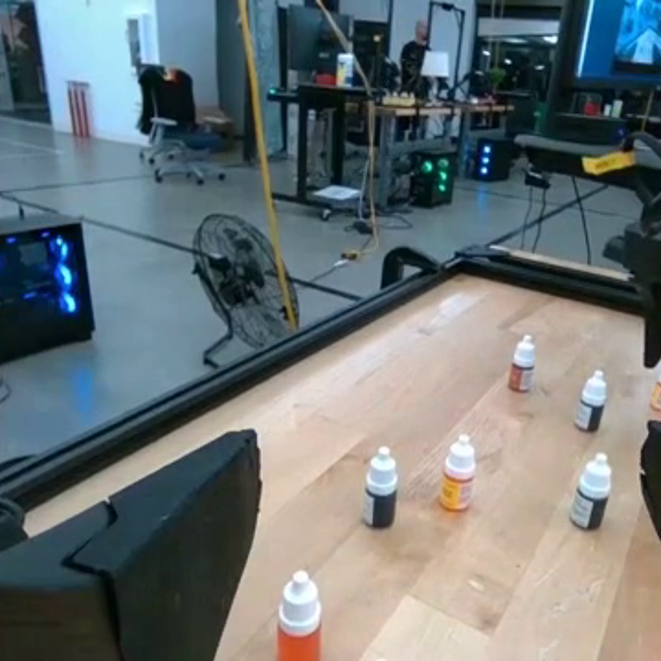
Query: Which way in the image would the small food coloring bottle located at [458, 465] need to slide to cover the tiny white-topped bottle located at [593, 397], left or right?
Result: right
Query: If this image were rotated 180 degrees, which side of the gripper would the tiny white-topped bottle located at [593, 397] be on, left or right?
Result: left
